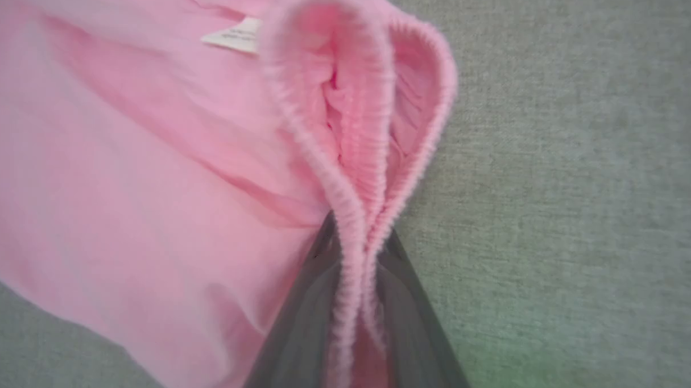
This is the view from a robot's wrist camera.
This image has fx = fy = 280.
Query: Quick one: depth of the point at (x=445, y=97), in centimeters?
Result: About 9.0 cm
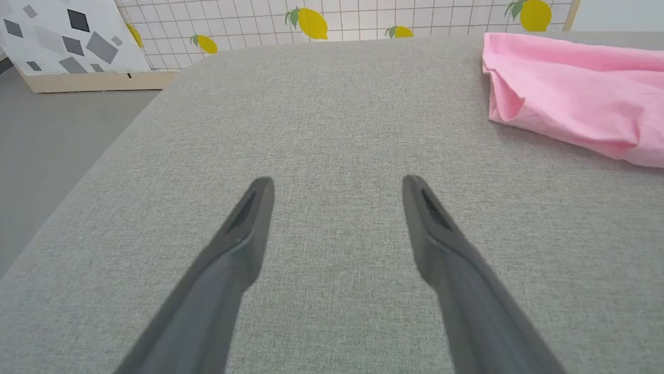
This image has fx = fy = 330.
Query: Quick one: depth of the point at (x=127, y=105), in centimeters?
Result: About 108.6 cm
